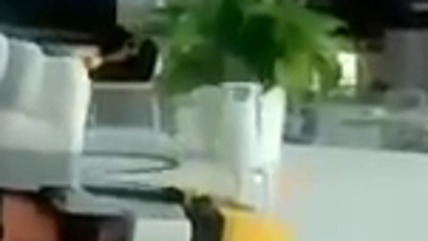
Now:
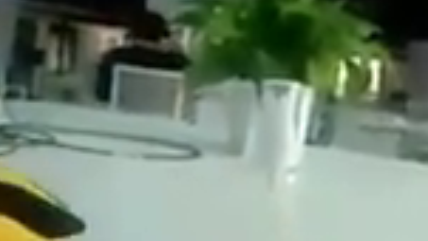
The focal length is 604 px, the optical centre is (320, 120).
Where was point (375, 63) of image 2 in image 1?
[347, 57]
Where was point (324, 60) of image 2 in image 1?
[292, 59]
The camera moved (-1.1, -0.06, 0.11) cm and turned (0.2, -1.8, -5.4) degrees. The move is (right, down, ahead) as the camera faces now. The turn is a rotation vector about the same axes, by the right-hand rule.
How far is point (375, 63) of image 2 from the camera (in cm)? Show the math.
In image 1: (347, 57)
Lens distortion: small
Corrected for the turn = (347, 57) rotated by (-0.2, 1.8, 5.4) degrees = (372, 63)
Shift in x = 372 − 375 = -3 px, too small to triangulate
Estimated depth ≈ 104.2 cm
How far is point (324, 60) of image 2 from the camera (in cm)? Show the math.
In image 1: (292, 59)
Lens distortion: small
Corrected for the turn = (292, 59) rotated by (-0.2, 1.8, 5.4) degrees = (317, 60)
Shift in x = 317 − 324 = -7 px, too small to triangulate
Estimated depth ≈ 93.4 cm
